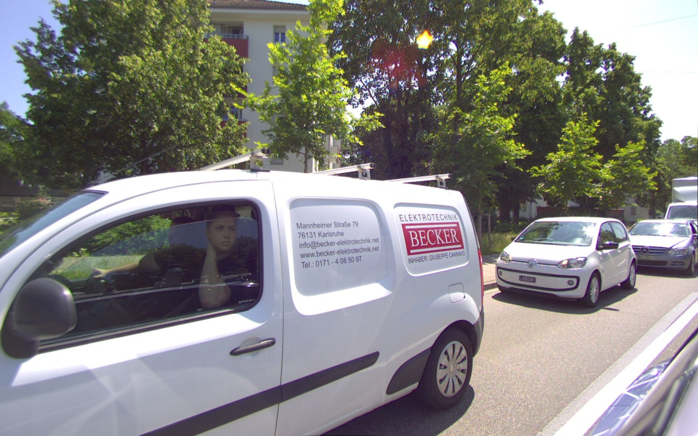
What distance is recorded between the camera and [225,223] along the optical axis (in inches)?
68.7

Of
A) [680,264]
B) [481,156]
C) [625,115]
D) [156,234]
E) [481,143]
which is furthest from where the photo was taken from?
[625,115]

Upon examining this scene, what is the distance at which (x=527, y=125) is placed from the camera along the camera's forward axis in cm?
2446

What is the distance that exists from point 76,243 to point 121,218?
26cm

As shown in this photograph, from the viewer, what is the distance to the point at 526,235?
7.30 metres

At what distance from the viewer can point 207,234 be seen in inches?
68.5

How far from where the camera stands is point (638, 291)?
7.18 metres

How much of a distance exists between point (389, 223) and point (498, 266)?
5.11 metres

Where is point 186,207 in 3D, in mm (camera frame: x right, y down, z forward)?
(-742, -28, 1700)

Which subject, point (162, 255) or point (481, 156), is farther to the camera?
point (481, 156)

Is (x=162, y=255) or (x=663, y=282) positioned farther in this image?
(x=663, y=282)

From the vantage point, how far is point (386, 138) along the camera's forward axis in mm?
16219

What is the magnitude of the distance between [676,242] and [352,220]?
37.0 ft

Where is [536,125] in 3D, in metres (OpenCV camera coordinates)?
(12.59, -5.61, 23.70)

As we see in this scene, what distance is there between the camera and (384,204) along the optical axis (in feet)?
8.50

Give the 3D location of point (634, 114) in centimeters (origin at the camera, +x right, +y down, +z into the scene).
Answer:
(2695, -886, 3348)

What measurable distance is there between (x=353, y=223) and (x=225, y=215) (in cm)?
80

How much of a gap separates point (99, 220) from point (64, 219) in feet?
0.39

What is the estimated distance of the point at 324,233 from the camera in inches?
86.0

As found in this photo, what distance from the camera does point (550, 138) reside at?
77.1 feet

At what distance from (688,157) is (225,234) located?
6442 centimetres

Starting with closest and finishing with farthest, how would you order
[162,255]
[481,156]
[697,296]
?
[162,255]
[697,296]
[481,156]

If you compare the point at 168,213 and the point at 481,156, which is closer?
the point at 168,213
